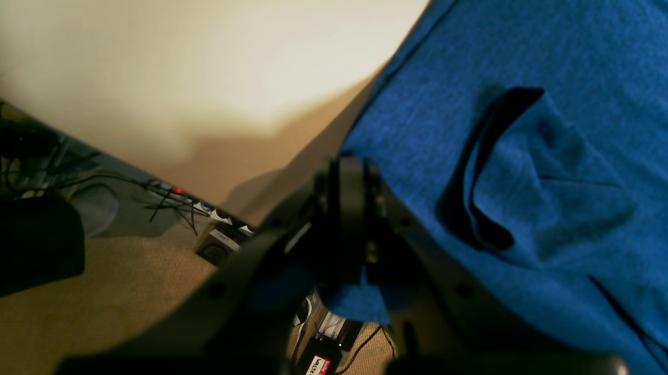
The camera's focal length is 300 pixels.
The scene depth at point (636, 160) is 168 mm.
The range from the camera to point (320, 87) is 138 mm.
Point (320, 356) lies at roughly 812 mm from the camera.
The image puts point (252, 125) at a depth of 135 mm.
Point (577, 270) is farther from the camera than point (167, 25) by 39 mm.
